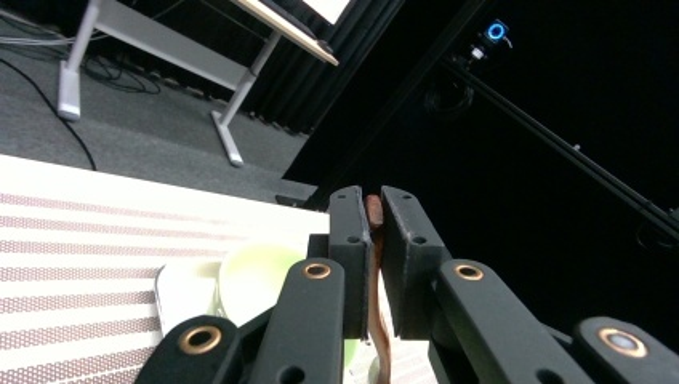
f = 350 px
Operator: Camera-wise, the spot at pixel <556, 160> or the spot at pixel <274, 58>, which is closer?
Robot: spot at pixel <556, 160>
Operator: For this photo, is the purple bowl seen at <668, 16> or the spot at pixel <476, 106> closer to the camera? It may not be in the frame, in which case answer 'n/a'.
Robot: n/a
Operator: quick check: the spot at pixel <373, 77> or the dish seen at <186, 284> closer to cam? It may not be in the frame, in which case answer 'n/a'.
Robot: dish seen at <186, 284>
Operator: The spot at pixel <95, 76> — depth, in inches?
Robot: 68.2
